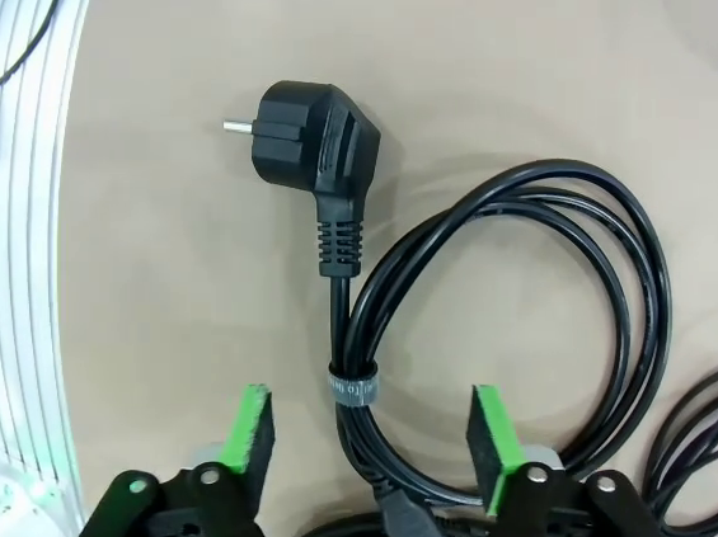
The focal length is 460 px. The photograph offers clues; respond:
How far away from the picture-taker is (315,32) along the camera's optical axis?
16.3 cm

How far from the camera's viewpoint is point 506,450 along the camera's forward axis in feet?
0.343

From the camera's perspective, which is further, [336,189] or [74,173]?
[74,173]

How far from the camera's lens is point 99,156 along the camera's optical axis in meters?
0.183

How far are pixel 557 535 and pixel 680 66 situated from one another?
187 mm

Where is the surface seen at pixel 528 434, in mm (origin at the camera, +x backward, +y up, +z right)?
(-197, -78, 80)

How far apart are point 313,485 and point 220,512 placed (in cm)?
14.7

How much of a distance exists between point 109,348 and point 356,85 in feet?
0.560

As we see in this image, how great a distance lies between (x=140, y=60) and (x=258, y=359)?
0.145m

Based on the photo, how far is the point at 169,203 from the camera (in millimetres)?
185

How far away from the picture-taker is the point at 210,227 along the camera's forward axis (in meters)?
0.187

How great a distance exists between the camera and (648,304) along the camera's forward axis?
0.172 metres

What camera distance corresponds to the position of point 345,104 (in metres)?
0.141

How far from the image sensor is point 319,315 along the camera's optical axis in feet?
0.628

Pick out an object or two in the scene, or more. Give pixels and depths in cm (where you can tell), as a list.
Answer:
- coil [525, 334]: 18.5 cm
- plug [310, 137]: 14.0 cm
- small band [353, 387]

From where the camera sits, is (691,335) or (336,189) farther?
(691,335)

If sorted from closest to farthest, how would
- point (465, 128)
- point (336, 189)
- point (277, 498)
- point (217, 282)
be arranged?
1. point (336, 189)
2. point (465, 128)
3. point (217, 282)
4. point (277, 498)

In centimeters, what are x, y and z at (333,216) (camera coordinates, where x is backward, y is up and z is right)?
(-14.8, 1.7, -0.8)
